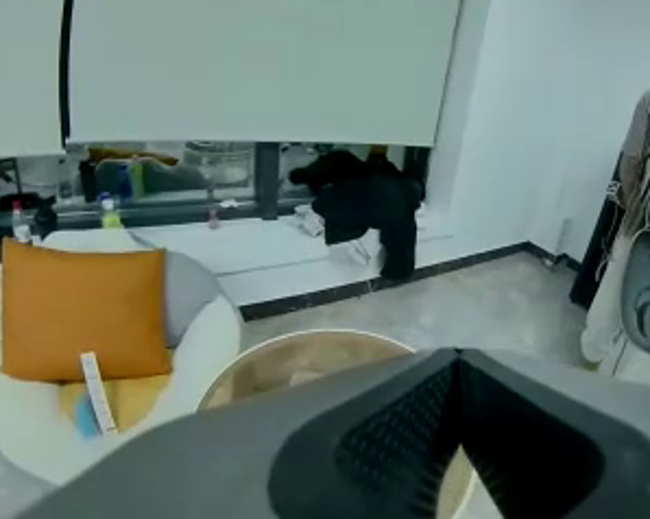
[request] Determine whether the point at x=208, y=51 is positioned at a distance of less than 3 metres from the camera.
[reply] yes
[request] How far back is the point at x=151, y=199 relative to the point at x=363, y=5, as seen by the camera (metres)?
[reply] 0.53 metres
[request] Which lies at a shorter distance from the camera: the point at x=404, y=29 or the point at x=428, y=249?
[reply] the point at x=404, y=29
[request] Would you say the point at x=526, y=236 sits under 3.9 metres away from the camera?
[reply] yes
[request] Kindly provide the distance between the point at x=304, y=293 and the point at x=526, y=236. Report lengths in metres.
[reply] 1.75 metres
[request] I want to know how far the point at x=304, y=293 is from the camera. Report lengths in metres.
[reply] 1.69 metres
